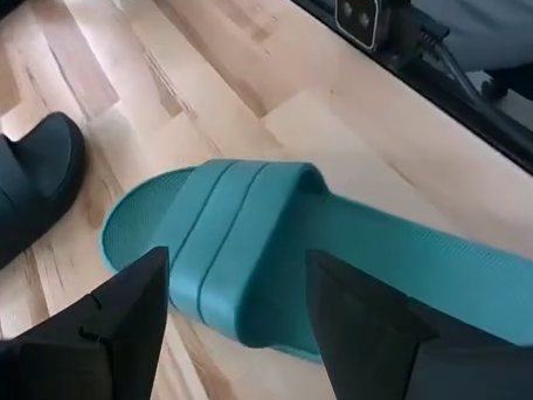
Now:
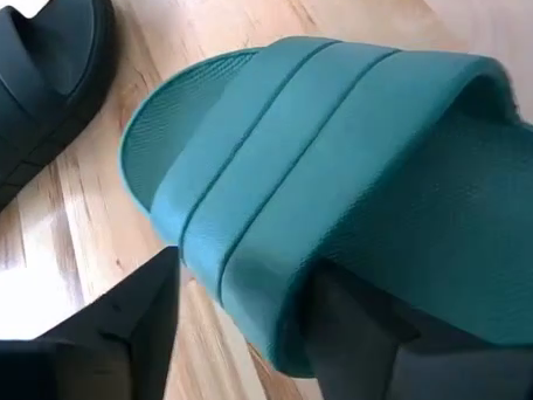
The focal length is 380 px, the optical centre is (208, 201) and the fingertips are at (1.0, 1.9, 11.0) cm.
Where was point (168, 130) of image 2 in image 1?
[139, 219]
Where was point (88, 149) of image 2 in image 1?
[61, 236]
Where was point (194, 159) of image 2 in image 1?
[165, 235]
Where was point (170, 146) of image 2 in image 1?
[142, 230]
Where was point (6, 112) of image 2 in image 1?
[2, 209]
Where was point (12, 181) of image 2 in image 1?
out of view
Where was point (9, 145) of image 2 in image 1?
[1, 234]
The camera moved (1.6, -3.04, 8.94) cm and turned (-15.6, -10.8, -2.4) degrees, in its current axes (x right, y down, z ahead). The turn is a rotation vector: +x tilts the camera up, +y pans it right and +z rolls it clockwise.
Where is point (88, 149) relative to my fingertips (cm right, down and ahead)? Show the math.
Match in image 1: (61, 236)
Lens distortion: small
Without the rotation = (61, 236) rotated by (15.6, 10.8, 2.4) degrees = (138, 128)
Disparity in x = 138 − 88 = 50 px
Pixels from centre = 138 − 208 = -70 px
Depth = (focal length × move right − pixels from centre × move ahead) / disparity = (380 × 1.6 − (-70) × 8.94) / 50 = (608 − (-625.8)) / 50 = 1233.8 / 50 = 24.7 cm
Right of the camera = (x − centre x) × depth / focal length = (88 − 208) × 24.7 / 380 = -7.8 cm
Down from the camera = (y − centre y) × depth / focal length = (149 − 201) × 24.7 / 380 = -3.4 cm
From the fingertips = (right, down, depth) − fingertips = (-7.8, -3.4, 24.7) − (1.0, 1.9, 11.0) = (-8.8, -5.3, 13.7) cm
If I closed now, would that point be between the fingertips? no
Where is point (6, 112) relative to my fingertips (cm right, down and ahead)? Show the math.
Match in image 1: (2, 209)
Lens distortion: small
Without the rotation = (2, 209) rotated by (15.6, 10.8, 2.4) degrees = (84, 100)
Disparity in x = 84 − 6 = 78 px
Pixels from centre = 84 − 208 = -124 px
Depth = (focal length × move right − pixels from centre × move ahead) / disparity = (380 × 1.6 − (-124) × 8.94) / 78 = (608 − (-1108.56)) / 78 = 1716.56 / 78 = 22.0 cm
Right of the camera ≈ -11.8 cm
Down from the camera ≈ -5.2 cm
From the fingertips = (right, down, depth) − fingertips = (-11.8, -5.2, 22.0) − (1.0, 1.9, 11.0) = (-12.8, -7.1, 11.0) cm
If I closed now, would that point be between the fingertips? no
